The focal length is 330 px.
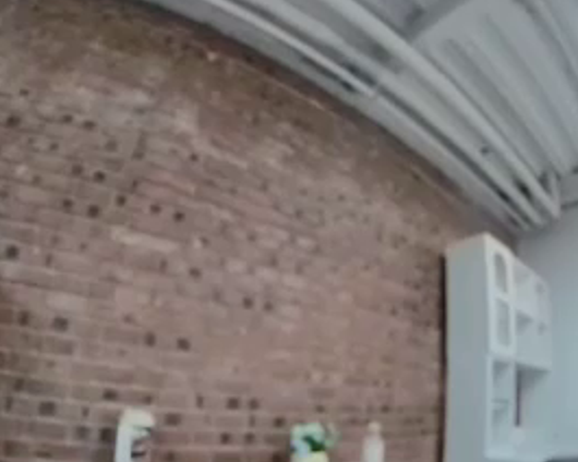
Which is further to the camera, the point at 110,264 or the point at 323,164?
the point at 323,164

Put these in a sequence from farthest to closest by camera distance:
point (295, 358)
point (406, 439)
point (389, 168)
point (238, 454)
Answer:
point (389, 168) → point (406, 439) → point (295, 358) → point (238, 454)

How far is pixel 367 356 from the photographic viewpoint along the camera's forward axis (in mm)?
1278

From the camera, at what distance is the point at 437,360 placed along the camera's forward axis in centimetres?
148.9

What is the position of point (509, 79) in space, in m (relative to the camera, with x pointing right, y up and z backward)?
(1.295, 1.033, -1.812)

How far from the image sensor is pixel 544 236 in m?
2.32

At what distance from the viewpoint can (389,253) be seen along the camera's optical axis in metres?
1.56

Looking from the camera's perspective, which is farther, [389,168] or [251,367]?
[389,168]

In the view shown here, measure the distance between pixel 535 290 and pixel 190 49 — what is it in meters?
2.33

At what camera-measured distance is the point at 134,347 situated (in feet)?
2.92

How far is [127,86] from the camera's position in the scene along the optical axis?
1197 millimetres

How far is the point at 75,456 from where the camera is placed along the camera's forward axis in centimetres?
68.8

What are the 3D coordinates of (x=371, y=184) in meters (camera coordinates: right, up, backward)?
(0.408, 0.246, -1.670)

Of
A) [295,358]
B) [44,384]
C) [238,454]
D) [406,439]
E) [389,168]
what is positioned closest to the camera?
[44,384]

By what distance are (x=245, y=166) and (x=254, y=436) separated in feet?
3.23

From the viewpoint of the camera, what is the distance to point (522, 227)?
2.45 meters

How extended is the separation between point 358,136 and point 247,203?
81.4cm

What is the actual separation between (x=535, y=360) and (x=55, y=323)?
231.5 centimetres

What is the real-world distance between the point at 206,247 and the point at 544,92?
7.410 ft

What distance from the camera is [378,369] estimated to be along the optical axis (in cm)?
128.2

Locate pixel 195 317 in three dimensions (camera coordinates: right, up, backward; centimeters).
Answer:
(-30.0, -25.9, -101.0)

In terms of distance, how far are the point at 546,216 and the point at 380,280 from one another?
1848mm

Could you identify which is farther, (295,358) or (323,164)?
(323,164)
